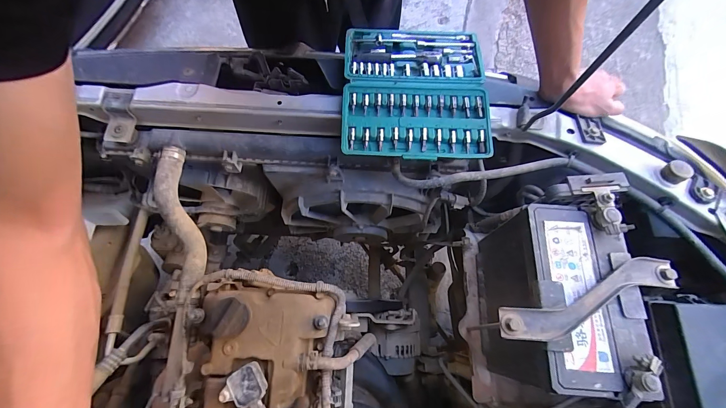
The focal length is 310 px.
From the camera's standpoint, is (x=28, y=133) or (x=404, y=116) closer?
(x=28, y=133)

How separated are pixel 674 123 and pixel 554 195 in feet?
5.379

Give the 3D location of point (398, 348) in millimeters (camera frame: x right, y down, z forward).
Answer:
(78, 321, 691)

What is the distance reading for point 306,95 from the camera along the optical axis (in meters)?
0.520

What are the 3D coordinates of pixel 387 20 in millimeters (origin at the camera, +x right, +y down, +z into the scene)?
(58, -431, 727)

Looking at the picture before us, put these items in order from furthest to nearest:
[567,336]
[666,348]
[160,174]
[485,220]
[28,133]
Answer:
[485,220], [160,174], [666,348], [567,336], [28,133]

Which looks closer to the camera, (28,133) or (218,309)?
(28,133)

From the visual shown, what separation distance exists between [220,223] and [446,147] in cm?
49.8

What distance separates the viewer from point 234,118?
519mm

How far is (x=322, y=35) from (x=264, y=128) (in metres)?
0.311

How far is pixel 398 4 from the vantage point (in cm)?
73.2

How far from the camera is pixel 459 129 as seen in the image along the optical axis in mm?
483

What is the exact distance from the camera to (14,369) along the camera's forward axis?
0.240 meters

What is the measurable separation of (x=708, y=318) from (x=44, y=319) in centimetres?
71.7

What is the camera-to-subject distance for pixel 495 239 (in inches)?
21.22

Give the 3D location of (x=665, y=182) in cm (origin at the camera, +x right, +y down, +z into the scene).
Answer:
(42.2, -3.0, 43.3)

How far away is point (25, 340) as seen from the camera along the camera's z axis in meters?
0.247

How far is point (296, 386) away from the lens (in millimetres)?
453

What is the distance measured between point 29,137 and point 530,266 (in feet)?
1.692

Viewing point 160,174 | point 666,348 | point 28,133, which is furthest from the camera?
point 160,174

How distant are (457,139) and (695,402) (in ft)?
1.403

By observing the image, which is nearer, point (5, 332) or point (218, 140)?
point (5, 332)

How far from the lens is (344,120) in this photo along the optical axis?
0.485m
